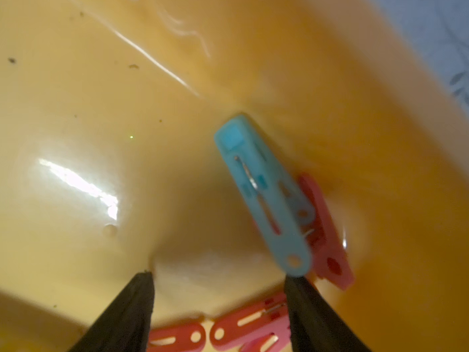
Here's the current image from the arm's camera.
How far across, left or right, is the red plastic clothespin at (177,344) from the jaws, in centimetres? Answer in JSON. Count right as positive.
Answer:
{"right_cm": -2.0}
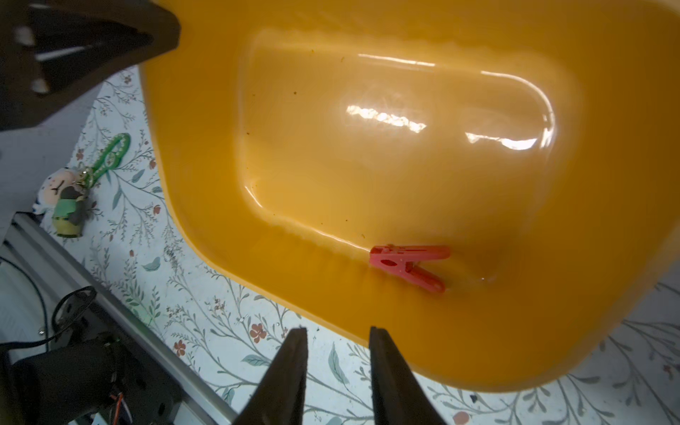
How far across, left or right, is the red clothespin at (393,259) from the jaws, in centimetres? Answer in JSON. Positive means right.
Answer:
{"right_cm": 3.9}
